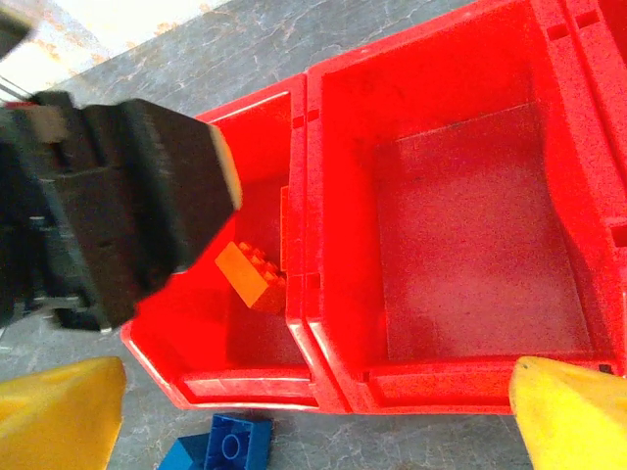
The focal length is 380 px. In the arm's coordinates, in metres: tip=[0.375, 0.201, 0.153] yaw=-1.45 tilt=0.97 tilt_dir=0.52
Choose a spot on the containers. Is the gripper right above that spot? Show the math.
Containers: pixel (441, 383)
Spot straight below the gripper: (422, 384)
Error right in the picture ≈ 0.007 m
Error up in the picture ≈ 0.001 m
Picture right, in the arm's axes = (cos(yaw), sin(yaw)) = (cos(-1.45), sin(-1.45)) = (0.121, -0.993)
Picture up, in the arm's axes = (-sin(yaw), cos(yaw)) = (0.993, 0.121)
Move = error right * picture right + error up * picture up = 0.007 * (0.121, -0.993) + 0.001 * (0.993, 0.121) = (0.002, -0.007) m
New position = tip + move = (0.375, 0.201) + (0.002, -0.007) = (0.377, 0.194) m
Length of the move = sqrt(0.002^2 + (-0.007)^2) = 0.007 m
Lined up (within 0.02 m)? 0.007 < 0.02, so yes
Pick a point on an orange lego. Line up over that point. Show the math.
Orange lego: pixel (250, 277)
Spot straight below the gripper: (422, 384)
Error right in the picture ≈ -0.105 m
Error up in the picture ≈ 0.066 m
Picture right, in the arm's axes = (cos(yaw), sin(yaw)) = (cos(-1.45), sin(-1.45)) = (0.121, -0.993)
Picture up, in the arm's axes = (-sin(yaw), cos(yaw)) = (0.993, 0.121)
Move = error right * picture right + error up * picture up = -0.105 * (0.121, -0.993) + 0.066 * (0.993, 0.121) = (0.053, 0.112) m
New position = tip + move = (0.375, 0.201) + (0.053, 0.112) = (0.428, 0.313) m
Length of the move = sqrt(0.053^2 + 0.112^2) = 0.124 m
Lined up already (within 0.02 m)? 0.124 >= 0.02, so no
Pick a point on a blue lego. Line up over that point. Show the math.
Blue lego: pixel (230, 446)
Spot straight below the gripper: (422, 384)
Error right in the picture ≈ -0.127 m
Error up in the picture ≈ -0.032 m
Picture right, in the arm's axes = (cos(yaw), sin(yaw)) = (cos(-1.45), sin(-1.45)) = (0.121, -0.993)
Picture up, in the arm's axes = (-sin(yaw), cos(yaw)) = (0.993, 0.121)
Move = error right * picture right + error up * picture up = -0.127 * (0.121, -0.993) + (-0.032) * (0.993, 0.121) = (-0.047, 0.122) m
New position = tip + move = (0.375, 0.201) + (-0.047, 0.122) = (0.328, 0.323) m
Length of the move = sqrt((-0.047)^2 + 0.122^2) = 0.131 m
Lined up already (within 0.02 m)? 0.131 >= 0.02, so no
